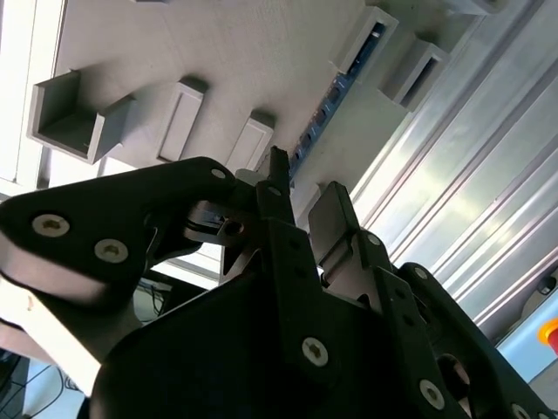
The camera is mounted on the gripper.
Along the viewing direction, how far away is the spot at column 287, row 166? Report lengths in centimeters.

14.5

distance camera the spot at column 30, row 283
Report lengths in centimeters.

6.6

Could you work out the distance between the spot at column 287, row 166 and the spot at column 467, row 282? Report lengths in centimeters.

24.7

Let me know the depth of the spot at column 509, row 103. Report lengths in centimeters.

22.4

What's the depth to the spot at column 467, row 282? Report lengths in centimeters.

30.7

